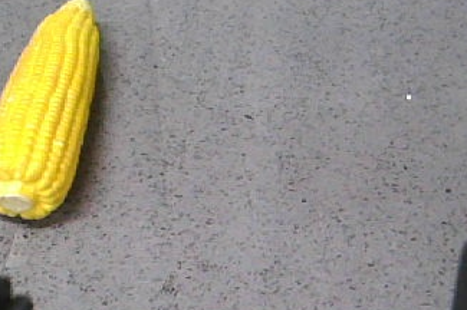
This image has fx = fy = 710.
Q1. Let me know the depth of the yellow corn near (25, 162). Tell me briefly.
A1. About 35.5 centimeters from the camera.

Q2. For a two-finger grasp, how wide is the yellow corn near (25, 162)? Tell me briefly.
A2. Somewhere near 4.7 centimeters.

